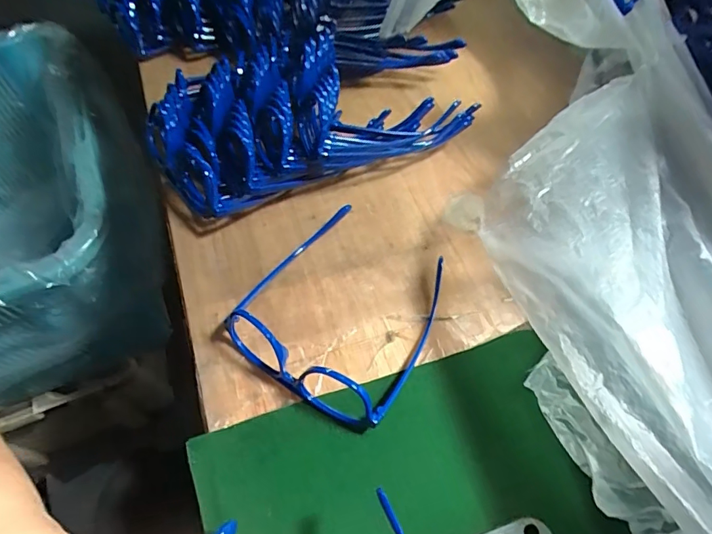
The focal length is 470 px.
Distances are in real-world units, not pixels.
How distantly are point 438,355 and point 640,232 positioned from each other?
14.7cm

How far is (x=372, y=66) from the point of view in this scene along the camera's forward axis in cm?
44.7

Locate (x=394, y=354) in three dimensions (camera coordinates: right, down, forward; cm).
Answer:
(2.7, 6.2, 33.1)

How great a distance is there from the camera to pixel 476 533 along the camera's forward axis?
0.268 metres

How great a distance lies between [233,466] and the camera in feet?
0.957

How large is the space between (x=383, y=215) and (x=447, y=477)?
0.201m

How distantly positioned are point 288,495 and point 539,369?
181 mm

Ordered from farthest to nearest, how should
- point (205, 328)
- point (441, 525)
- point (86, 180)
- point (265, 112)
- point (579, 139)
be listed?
point (86, 180), point (265, 112), point (205, 328), point (579, 139), point (441, 525)

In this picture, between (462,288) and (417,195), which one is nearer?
(462,288)

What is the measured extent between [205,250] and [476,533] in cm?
27.0

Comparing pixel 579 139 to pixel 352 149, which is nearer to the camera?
pixel 579 139

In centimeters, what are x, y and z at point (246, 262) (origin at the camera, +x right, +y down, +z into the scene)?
(-8.5, -0.4, 36.7)

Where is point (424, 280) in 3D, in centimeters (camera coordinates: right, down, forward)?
(5.1, 1.0, 35.3)

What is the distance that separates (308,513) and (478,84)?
40.2 centimetres

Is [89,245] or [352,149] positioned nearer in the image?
[352,149]

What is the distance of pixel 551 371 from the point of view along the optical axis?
0.318 meters

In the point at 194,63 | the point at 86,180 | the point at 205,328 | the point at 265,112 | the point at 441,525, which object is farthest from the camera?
the point at 86,180

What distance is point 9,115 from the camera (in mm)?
746

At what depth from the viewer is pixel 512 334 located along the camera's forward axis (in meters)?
0.336

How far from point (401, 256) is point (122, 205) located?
0.464 metres

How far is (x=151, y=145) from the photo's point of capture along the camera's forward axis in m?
0.404

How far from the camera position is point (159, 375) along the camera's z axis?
914 mm

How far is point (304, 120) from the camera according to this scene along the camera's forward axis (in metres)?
0.383
